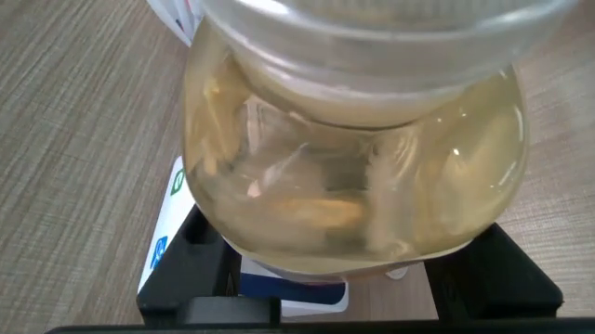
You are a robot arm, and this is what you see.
Prompt: Distance of the surface at (537,65) from the lens? Report lengths in millimetres. A rough figure will do. Tell me briefly.
Response: About 283 millimetres from the camera.

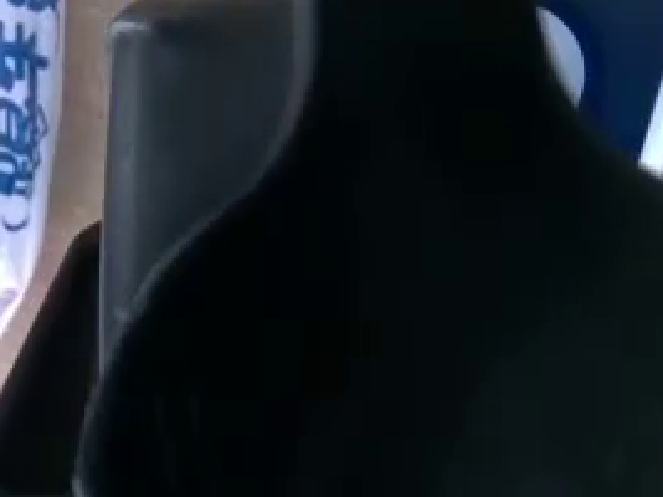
Prompt: Distance of the surface at (3,339) from the lens? Report lengths in millimetres. A rough figure will do. Tell me briefly.
Response: About 303 millimetres from the camera.

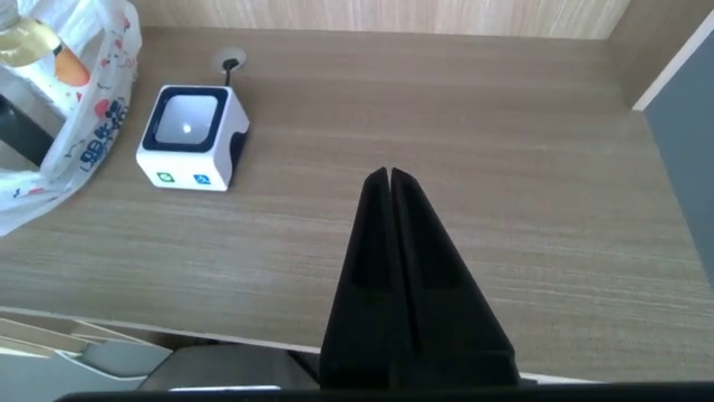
Prompt: Distance of the surface at (528,243) from the lens? Report lengths in millimetres. A rough figure will do. Tell me briefly.
Response: About 351 millimetres from the camera.

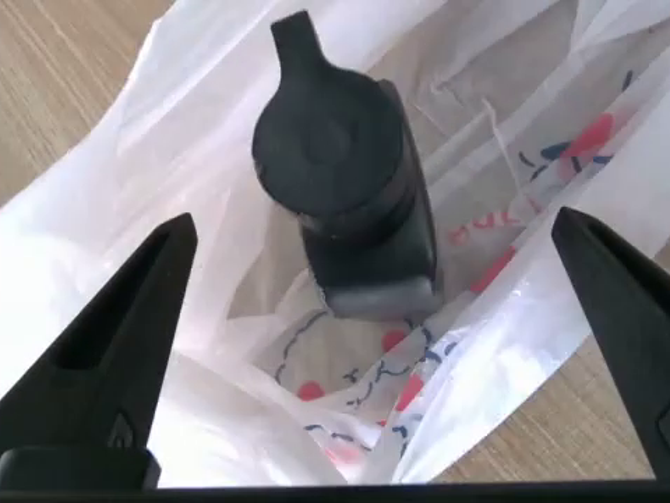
Prompt: Distance of the surface at (546,73) from the lens? Report lengths in millimetres. A rough figure will do. Tell me briefly.
Response: About 200 millimetres from the camera.

